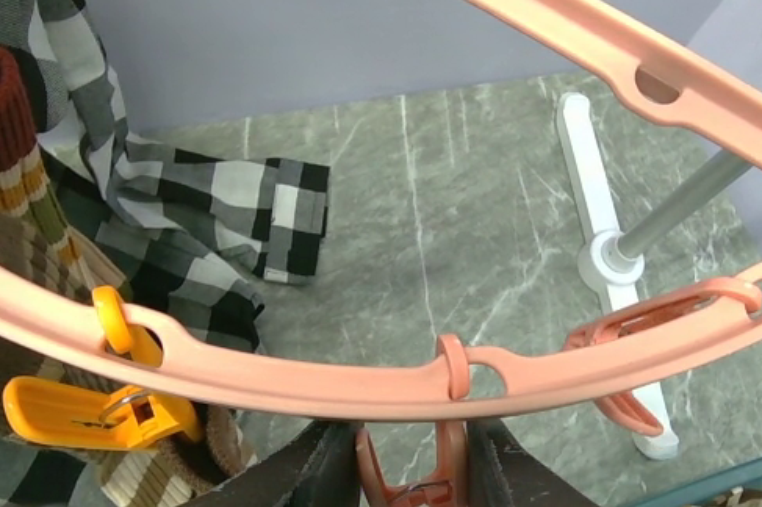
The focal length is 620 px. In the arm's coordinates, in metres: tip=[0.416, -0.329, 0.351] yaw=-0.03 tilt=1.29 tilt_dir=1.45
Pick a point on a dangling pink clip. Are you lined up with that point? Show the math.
Dangling pink clip: pixel (438, 492)
Where the gripper would land if lowered straight down: (418, 411)
Offset right in the image ≈ 0.004 m
Offset up in the image ≈ -0.020 m
Image right, in the arm's axes = (cos(yaw), sin(yaw)) = (cos(-0.03), sin(-0.03)) = (1.000, -0.030)
Image up, in the arm's axes = (-sin(yaw), cos(yaw)) = (0.030, 1.000)
Move = offset right * image right + offset up * image up = 0.004 * (1.000, -0.030) + (-0.020) * (0.030, 1.000) = (0.003, -0.020) m
New position = tip + move = (0.416, -0.329) + (0.003, -0.020) = (0.419, -0.349) m
Distance to move = sqrt(0.003^2 + (-0.020)^2) = 0.02022 m
Lined up (within 0.02 m)? 0.02022 >= 0.02, so no
